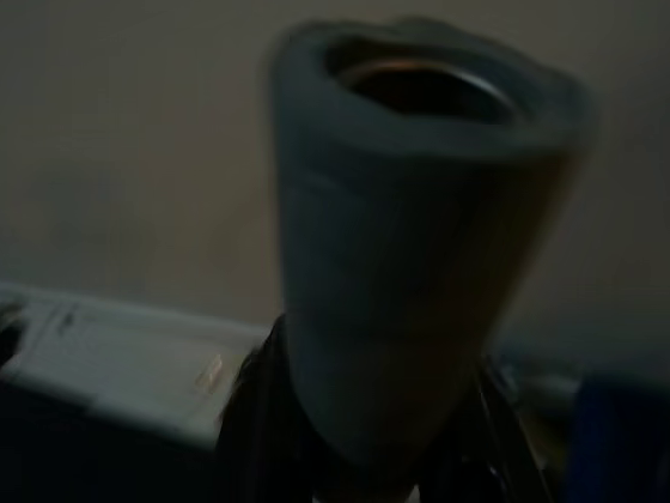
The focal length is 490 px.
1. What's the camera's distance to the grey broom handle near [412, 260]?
59mm
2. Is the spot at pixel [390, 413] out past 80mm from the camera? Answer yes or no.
No
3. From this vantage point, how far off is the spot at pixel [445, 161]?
53mm
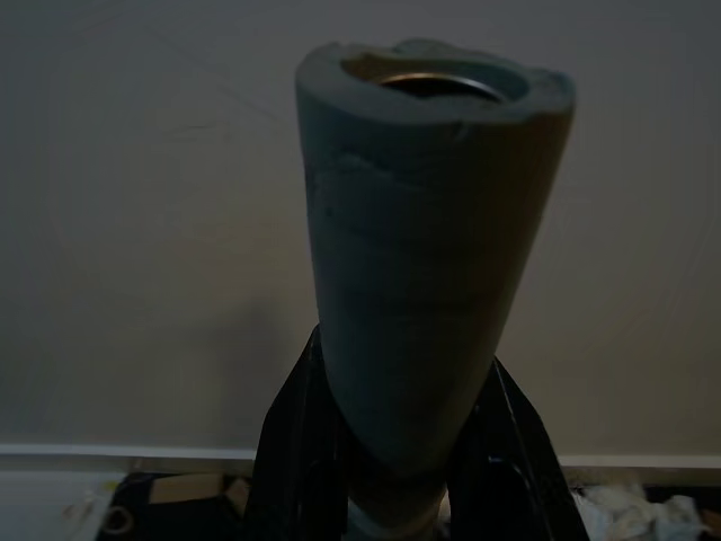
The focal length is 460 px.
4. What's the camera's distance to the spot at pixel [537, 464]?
63mm
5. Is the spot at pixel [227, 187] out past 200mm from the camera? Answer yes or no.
Yes
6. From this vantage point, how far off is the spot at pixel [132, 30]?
293mm
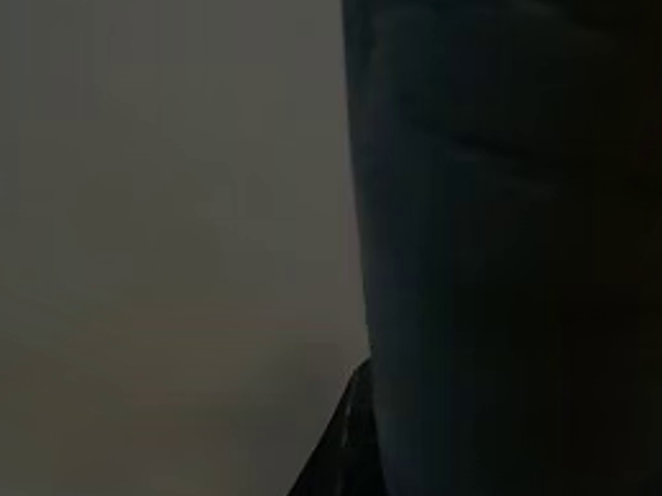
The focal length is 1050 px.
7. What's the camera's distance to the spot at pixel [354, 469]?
73mm
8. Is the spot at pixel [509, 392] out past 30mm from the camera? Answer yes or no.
Yes
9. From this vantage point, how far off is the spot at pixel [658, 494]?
58mm
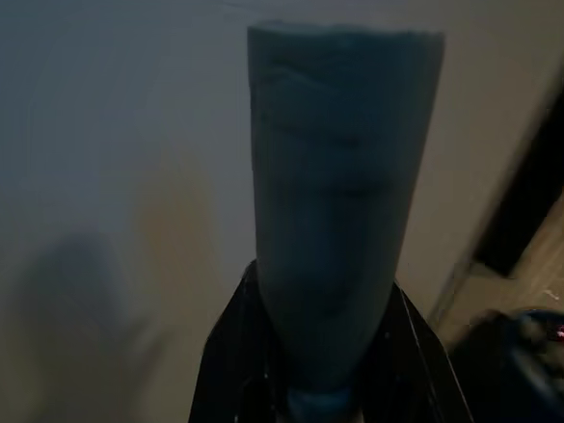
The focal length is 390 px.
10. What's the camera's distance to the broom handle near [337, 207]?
55mm
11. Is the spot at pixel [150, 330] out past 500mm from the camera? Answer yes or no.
No
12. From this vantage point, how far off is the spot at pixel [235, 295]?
78mm
